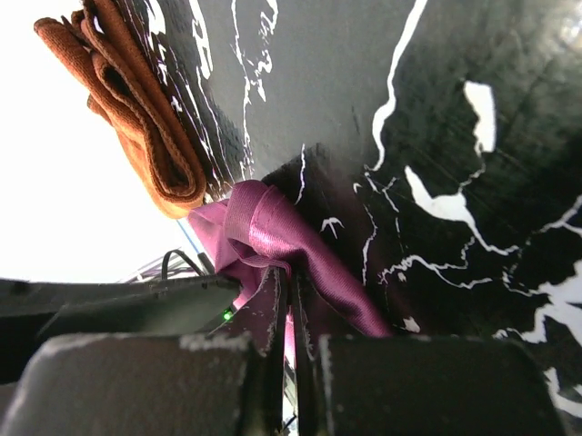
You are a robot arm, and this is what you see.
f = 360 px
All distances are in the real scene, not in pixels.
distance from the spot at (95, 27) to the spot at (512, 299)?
Roughly 249 mm in a straight line.
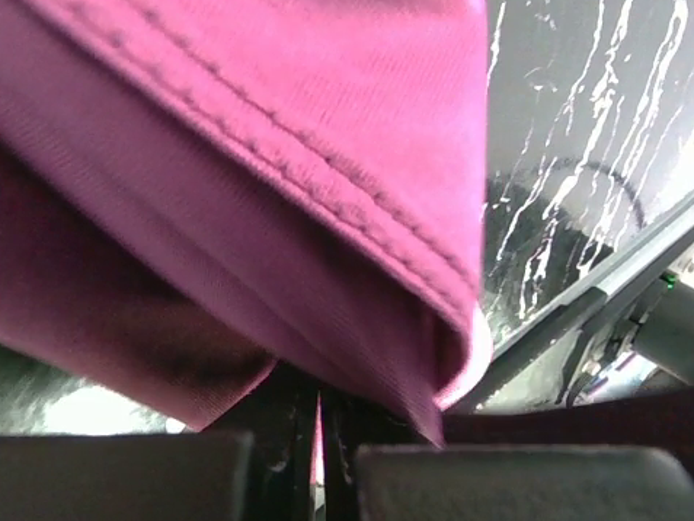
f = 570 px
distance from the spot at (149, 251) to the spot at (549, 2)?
Roughly 135 mm in a straight line.
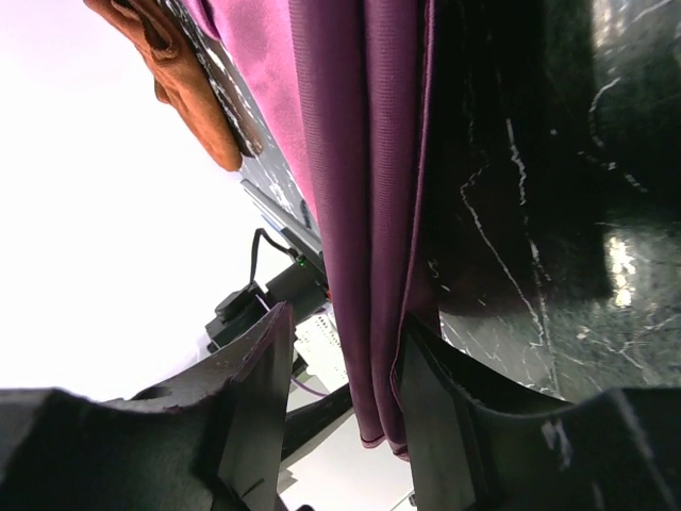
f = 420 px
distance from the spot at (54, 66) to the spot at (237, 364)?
Roughly 659 mm in a straight line.
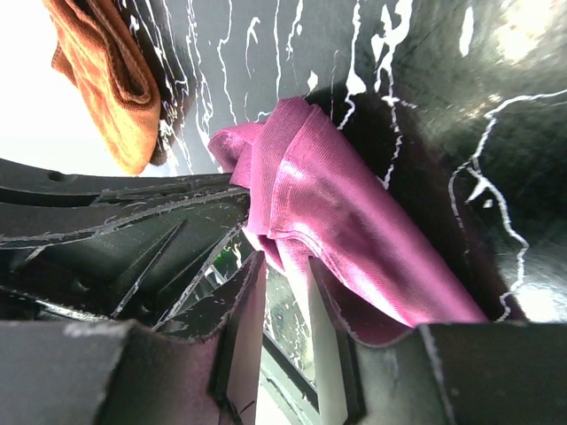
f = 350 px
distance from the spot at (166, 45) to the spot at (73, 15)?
Roughly 83 mm in a straight line.
